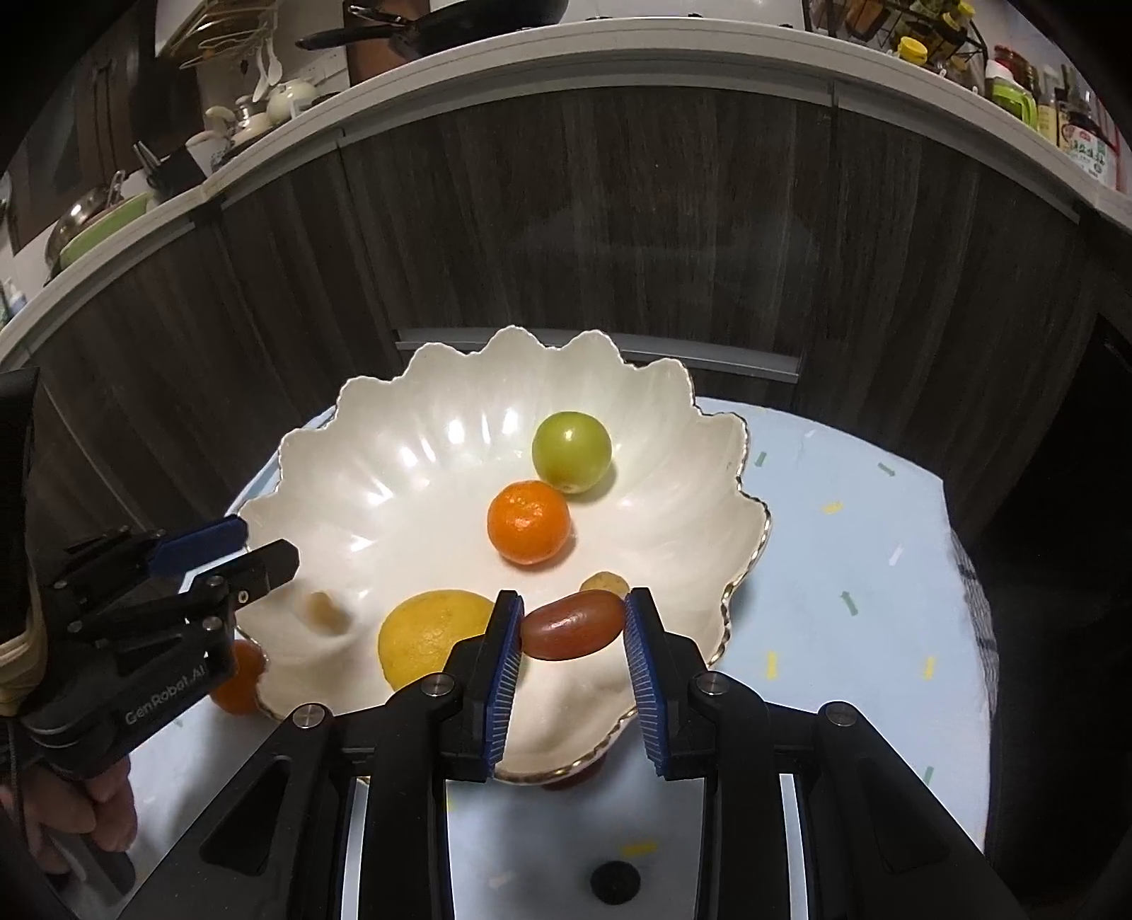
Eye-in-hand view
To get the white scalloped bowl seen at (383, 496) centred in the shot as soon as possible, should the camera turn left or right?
left

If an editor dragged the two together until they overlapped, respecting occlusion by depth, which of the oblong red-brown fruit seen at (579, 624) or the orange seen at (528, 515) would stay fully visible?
the oblong red-brown fruit

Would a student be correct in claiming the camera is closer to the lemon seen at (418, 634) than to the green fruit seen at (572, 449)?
yes

